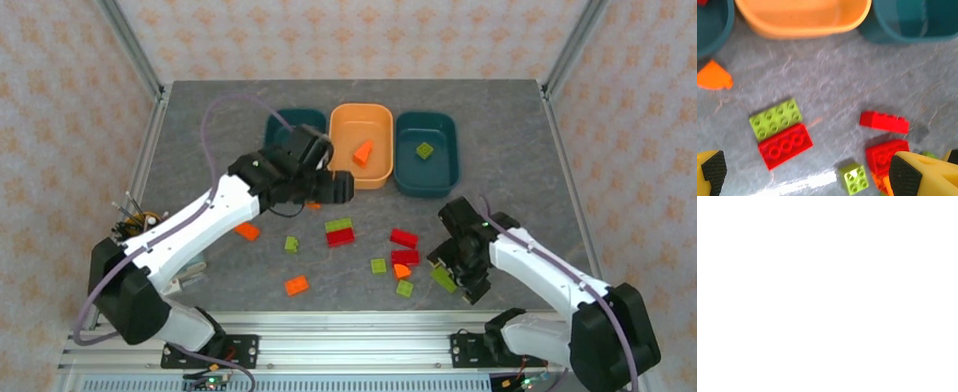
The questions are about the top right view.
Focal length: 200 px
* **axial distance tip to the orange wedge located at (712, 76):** 13.5 centimeters.
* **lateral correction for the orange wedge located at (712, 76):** Left.
